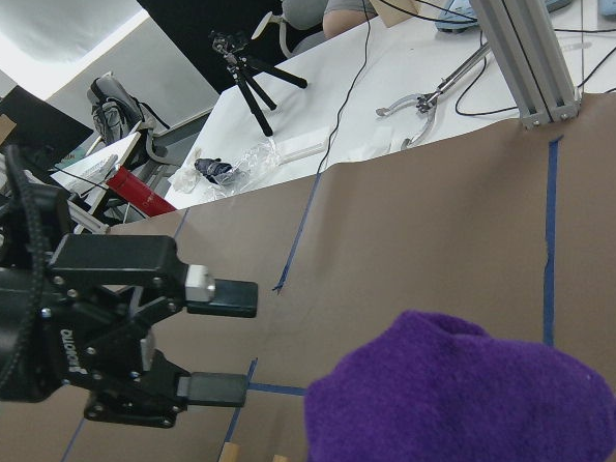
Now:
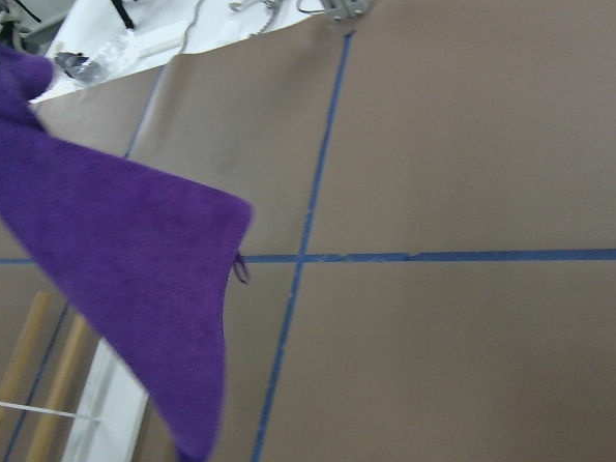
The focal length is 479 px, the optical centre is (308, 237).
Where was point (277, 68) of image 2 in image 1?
[464, 179]
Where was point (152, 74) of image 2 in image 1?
[307, 182]
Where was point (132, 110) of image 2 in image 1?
[287, 219]
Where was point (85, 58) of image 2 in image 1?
[227, 164]
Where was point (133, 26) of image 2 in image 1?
[272, 133]
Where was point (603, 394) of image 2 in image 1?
out of view
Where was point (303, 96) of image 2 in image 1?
[505, 211]
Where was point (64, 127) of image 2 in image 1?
[214, 234]
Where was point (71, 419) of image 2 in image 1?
out of view
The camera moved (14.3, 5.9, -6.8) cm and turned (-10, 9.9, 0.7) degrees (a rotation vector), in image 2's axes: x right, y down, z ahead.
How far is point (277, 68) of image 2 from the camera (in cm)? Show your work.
Match in image 1: (464, 179)
Lens distortion: small
With the camera's turn undone = (464, 179) rotated by (10, -9.9, -0.7) degrees = (379, 94)
Shift in x = 379 − 277 = 102 px
Pixels from centre = 379 − 308 = 71 px
Depth = (focal length × move right − pixels from centre × move ahead) / shift = (479 × 14.3 − 71 × (-6.8)) / 102 = (6849.7 − (-482.8)) / 102 = 7332.5 / 102 = 71.9 cm
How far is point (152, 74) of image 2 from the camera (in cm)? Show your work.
Match in image 1: (307, 182)
Lens distortion: small
With the camera's turn undone = (307, 182) rotated by (10, -9.9, -0.7) degrees = (220, 93)
Shift in x = 220 − 152 = 68 px
Pixels from centre = 220 − 308 = -88 px
Depth = (focal length × move right − pixels from centre × move ahead) / shift = (479 × 14.3 − (-88) × (-6.8)) / 68 = (6849.7 − 598.4) / 68 = 6251.3 / 68 = 91.9 cm
